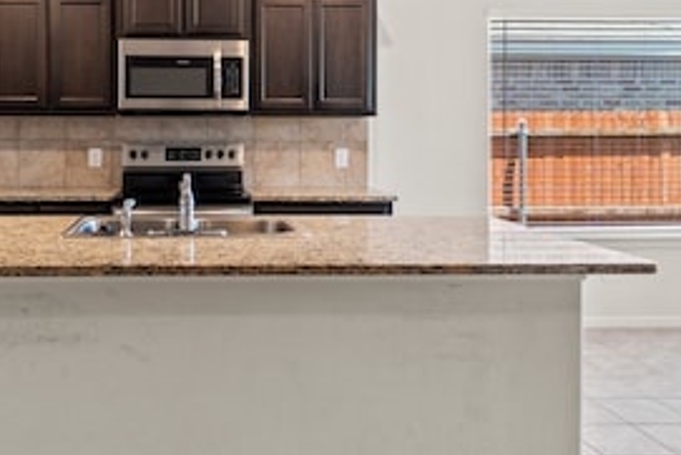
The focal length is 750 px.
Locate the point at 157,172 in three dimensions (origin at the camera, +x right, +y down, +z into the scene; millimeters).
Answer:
(-1143, -343, 4527)

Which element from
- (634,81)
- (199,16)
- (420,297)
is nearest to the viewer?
(420,297)

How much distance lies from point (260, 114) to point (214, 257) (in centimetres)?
256

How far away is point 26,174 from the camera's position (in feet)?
15.0

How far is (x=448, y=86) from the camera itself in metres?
5.08

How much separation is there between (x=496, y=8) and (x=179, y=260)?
12.2 feet

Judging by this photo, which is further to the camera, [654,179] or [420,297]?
[654,179]

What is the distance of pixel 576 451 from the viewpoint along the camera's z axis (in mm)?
2484

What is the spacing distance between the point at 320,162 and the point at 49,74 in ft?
5.96

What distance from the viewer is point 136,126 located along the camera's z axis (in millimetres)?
4637

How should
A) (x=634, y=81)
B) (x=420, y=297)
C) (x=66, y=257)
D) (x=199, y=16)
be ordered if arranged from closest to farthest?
(x=66, y=257), (x=420, y=297), (x=199, y=16), (x=634, y=81)

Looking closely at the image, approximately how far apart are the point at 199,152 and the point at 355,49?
3.77ft

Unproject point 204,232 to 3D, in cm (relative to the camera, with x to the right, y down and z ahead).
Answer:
(-51, 2, 277)

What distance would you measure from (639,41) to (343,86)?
2.16 m

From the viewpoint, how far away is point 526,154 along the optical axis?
5.32 meters

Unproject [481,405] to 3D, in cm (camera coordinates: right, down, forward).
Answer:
(39, 51, 241)

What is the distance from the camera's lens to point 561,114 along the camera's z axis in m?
5.36

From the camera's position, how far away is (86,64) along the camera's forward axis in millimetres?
4271

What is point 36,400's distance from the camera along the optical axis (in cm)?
212

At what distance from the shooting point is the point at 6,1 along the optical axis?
412cm

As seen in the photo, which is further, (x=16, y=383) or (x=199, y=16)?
(x=199, y=16)

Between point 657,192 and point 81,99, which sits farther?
point 657,192

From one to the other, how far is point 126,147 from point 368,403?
279 centimetres
